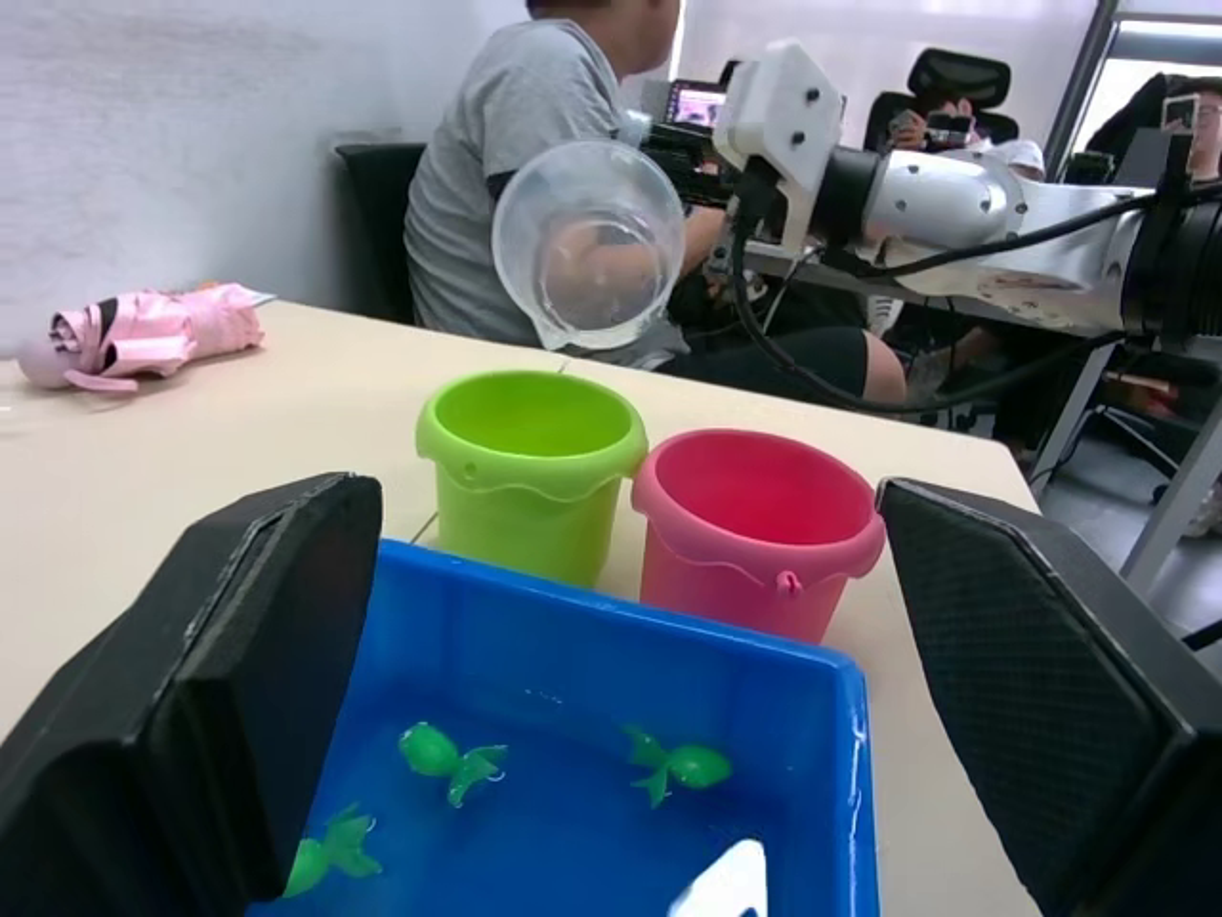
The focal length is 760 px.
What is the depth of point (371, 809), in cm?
27.2
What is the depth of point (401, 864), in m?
0.254
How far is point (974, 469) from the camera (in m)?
0.621
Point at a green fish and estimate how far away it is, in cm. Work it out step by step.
Position in the image: (426, 746)
Edge pixels: (422, 722), (482, 779)
Size in pixels = sqrt((482 - 422)**2 + (779 - 722)**2) = 83 px
Physical size ~ 3.2 cm
Depth = focal length * physical size / size in pixels = 760 * 3.2 / 83 = 29.3 cm
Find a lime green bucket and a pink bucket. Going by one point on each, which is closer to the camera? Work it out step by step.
Lime green bucket: at (506, 457), depth ~ 36.8 cm
Pink bucket: at (766, 514), depth ~ 42.3 cm
Compare the depths: 36.8 < 42.3
Closer to the camera: lime green bucket
